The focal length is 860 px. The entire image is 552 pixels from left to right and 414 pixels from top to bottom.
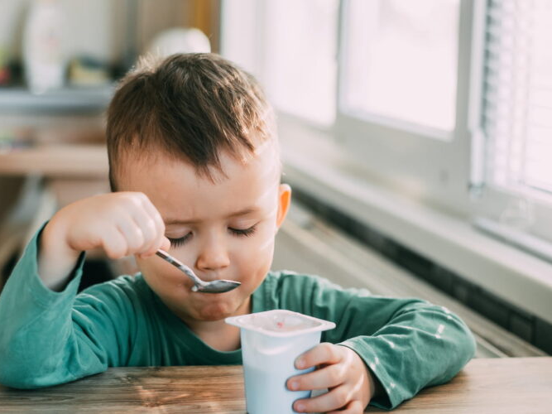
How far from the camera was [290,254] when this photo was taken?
6.52 feet

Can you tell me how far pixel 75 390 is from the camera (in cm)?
81

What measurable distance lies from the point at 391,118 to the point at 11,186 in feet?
8.06

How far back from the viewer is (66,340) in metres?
0.83

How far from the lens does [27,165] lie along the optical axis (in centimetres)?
250

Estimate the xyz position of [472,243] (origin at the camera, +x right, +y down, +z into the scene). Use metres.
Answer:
(0.31, 0.06, 1.38)

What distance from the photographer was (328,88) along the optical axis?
8.43ft

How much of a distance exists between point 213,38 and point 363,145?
6.02 ft

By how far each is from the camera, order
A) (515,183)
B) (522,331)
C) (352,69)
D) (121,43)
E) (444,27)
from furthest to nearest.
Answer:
1. (121,43)
2. (352,69)
3. (444,27)
4. (515,183)
5. (522,331)

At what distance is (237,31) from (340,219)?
1730 millimetres

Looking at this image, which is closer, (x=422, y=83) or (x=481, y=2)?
(x=481, y=2)

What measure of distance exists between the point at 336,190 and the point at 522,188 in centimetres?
64

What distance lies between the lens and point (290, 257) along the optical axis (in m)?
1.98

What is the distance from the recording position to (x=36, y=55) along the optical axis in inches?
157

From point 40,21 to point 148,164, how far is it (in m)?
3.39

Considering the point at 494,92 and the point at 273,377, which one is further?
the point at 494,92

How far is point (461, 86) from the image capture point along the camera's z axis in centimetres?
160

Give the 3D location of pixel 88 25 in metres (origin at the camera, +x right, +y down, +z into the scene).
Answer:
(-0.97, -0.94, 4.41)

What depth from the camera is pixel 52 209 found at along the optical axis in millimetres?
2818

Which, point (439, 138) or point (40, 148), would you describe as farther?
point (40, 148)

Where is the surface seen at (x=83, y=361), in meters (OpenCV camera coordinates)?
(-0.19, 0.15, 0.85)

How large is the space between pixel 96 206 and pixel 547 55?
2.90 feet

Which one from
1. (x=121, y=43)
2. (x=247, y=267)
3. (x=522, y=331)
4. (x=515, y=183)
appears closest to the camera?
(x=247, y=267)
